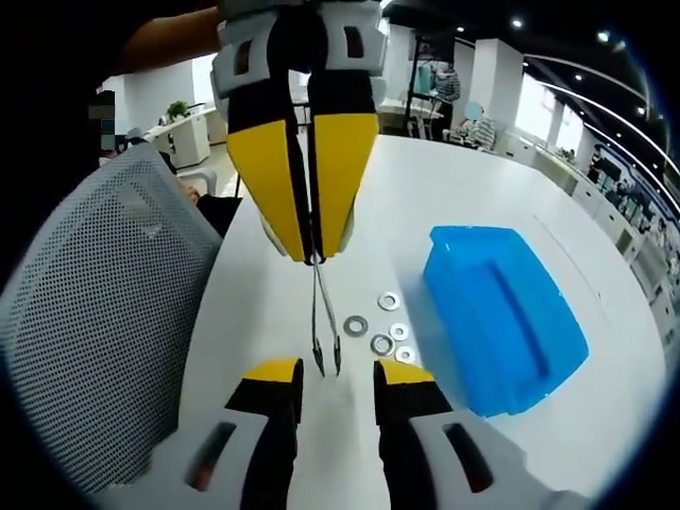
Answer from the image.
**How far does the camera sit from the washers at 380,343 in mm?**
165

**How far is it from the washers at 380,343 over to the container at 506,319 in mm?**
135

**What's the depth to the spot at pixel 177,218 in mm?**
192

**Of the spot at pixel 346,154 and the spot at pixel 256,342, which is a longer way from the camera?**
spot at pixel 256,342

